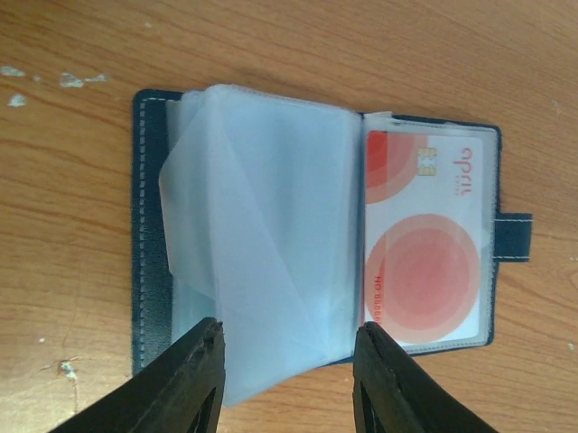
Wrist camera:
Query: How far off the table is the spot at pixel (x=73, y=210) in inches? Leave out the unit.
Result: 0
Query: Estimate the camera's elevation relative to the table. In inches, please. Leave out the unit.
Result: 5
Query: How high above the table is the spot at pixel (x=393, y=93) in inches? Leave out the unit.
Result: 0
